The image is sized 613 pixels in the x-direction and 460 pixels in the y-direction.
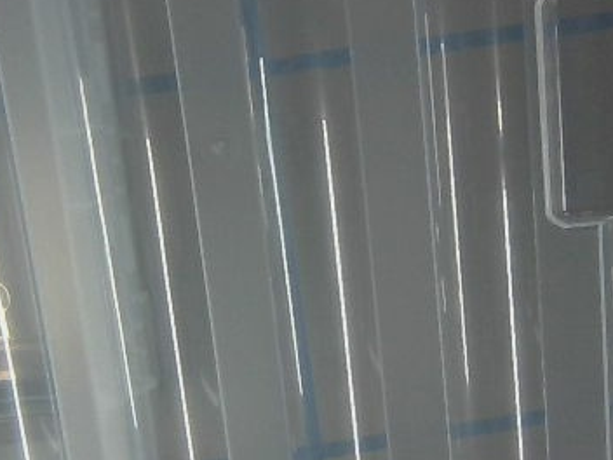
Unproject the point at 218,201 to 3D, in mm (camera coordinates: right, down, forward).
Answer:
(-52, -17, 479)

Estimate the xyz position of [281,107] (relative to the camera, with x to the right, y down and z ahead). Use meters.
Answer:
(-0.015, -0.071, 0.469)

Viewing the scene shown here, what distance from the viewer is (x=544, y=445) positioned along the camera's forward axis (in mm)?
517

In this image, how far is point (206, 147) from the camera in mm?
473

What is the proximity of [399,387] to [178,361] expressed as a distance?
0.14 metres

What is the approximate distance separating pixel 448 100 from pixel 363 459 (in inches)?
9.10

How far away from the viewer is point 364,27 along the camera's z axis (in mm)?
460

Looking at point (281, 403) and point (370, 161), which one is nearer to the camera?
point (370, 161)

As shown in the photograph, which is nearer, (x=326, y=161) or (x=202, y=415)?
(x=326, y=161)

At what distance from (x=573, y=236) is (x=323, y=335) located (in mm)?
165

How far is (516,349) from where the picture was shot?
50.3 cm

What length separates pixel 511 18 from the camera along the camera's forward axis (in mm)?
461

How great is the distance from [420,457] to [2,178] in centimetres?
30.5

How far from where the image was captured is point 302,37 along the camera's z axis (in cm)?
46.1

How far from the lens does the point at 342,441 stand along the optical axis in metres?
0.51

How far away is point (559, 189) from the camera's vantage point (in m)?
0.48

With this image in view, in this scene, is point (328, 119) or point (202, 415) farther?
point (202, 415)

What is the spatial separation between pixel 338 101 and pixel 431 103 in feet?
0.18

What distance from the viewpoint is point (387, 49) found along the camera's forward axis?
463 millimetres

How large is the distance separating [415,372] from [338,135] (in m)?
0.16

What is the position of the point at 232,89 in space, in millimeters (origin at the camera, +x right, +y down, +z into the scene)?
(-42, -81, 466)
